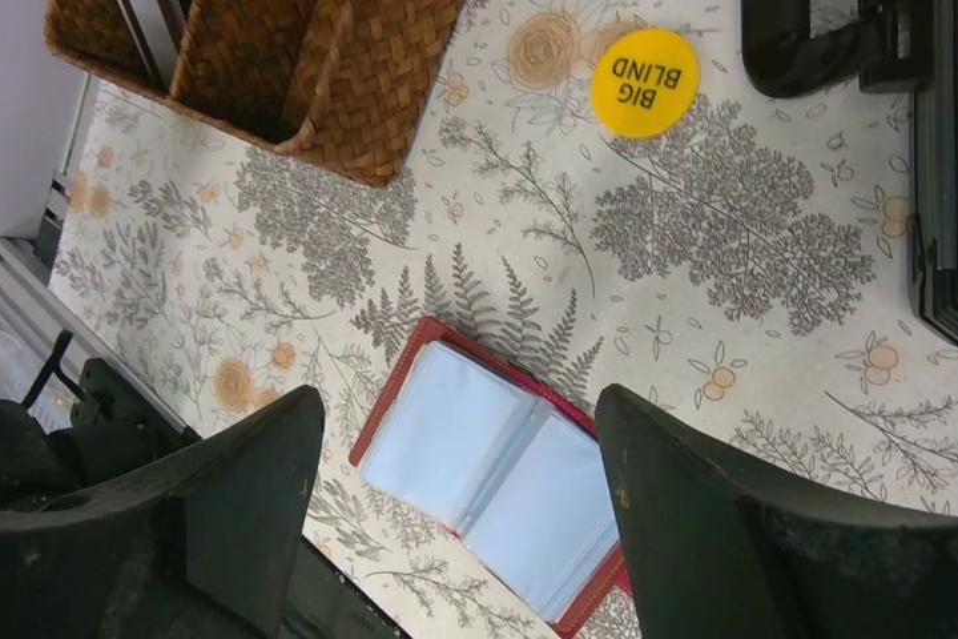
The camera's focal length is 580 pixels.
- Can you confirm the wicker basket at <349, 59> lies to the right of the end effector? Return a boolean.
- false
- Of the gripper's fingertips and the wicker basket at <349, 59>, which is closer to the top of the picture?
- the wicker basket at <349, 59>
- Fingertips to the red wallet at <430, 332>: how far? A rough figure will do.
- around 0.17 m
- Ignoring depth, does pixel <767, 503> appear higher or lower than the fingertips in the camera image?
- lower
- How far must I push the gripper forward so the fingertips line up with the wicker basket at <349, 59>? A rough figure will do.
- around 0.19 m
